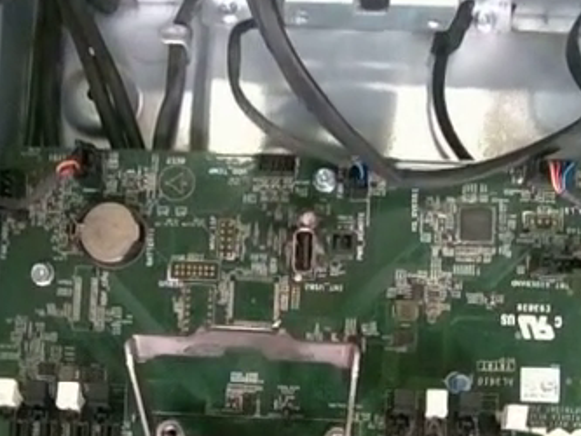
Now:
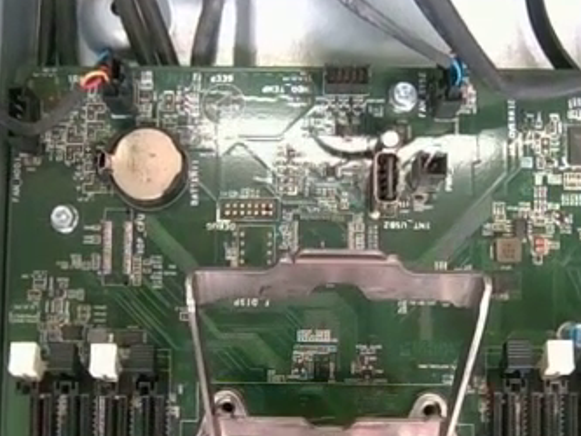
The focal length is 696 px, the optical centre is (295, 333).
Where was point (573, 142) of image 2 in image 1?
[464, 221]
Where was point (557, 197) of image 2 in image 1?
[450, 267]
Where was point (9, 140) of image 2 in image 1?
out of view
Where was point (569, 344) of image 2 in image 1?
[444, 393]
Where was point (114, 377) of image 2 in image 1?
[77, 409]
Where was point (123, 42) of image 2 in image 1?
[97, 124]
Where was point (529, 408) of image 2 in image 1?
out of view
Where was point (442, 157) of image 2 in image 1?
[351, 234]
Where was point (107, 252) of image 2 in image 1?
[76, 302]
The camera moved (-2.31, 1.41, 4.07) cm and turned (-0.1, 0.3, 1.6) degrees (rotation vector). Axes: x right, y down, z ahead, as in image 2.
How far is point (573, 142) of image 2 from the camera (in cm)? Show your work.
Match in image 1: (464, 221)
Lens distortion: small
Corrected for the turn = (464, 221) rotated by (0.1, -0.3, -1.6) degrees = (457, 215)
Parallax in x = 457 - 573 = -116 px
Pixels from centre = 457 - 295 = 162 px
Depth = (focal length * move right - pixels from centre * move ahead) / parallax = (696 * (-2.31) - 162 * 4.07) / (-116) = (-1607.76 - 659.34) / (-116) = -2267.1 / (-116) = 19.5 cm
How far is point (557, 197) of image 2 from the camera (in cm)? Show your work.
Match in image 1: (450, 267)
Lens distortion: small
Corrected for the turn = (450, 267) rotated by (0.1, -0.3, -1.6) degrees = (444, 262)
Parallax in x = 444 - 557 = -113 px
Pixels from centre = 444 - 295 = 149 px
Depth = (focal length * move right - pixels from centre * move ahead) / parallax = (696 * (-2.31) - 149 * 4.07) / (-113) = (-1607.76 - 606.43) / (-113) = -2214.19 / (-113) = 19.6 cm
